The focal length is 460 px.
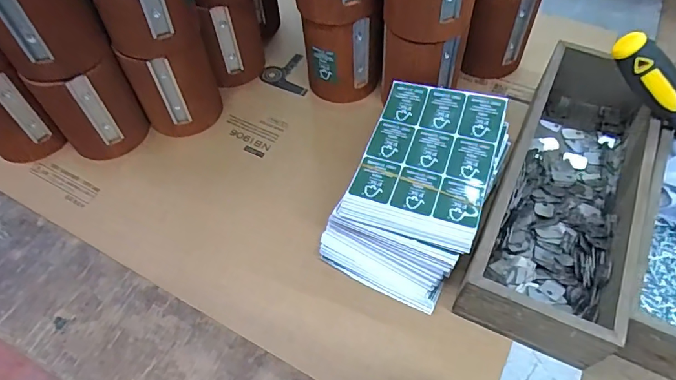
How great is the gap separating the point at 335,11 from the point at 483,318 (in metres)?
0.290

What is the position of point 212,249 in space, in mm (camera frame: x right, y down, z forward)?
(-113, 54, 413)

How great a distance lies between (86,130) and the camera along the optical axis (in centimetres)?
44.4

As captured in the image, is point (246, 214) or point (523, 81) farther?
point (523, 81)

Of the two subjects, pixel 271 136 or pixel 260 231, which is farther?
pixel 271 136

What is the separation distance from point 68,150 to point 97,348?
218 millimetres

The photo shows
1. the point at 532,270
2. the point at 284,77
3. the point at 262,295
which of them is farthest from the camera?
the point at 284,77

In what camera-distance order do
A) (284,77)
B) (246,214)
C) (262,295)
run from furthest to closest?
1. (284,77)
2. (246,214)
3. (262,295)

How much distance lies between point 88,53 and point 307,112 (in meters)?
0.216

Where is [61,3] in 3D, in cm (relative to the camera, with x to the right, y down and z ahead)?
(-21.7, -14.6, 35.8)

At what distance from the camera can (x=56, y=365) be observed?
36.6cm

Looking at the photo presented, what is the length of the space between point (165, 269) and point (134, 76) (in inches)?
7.36

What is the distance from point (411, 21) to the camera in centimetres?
38.5

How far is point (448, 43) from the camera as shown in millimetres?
418

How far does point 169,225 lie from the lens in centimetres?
42.7

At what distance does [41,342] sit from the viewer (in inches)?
14.84

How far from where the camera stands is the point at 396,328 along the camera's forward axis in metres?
0.363

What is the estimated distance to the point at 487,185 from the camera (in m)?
0.365

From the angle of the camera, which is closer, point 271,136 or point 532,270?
point 532,270

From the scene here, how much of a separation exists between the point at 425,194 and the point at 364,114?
16.6 centimetres

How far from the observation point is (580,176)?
1.357 ft

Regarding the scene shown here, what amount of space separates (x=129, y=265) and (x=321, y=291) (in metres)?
0.177

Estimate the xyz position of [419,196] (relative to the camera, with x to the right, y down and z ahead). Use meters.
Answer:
(0.064, 0.005, 0.360)
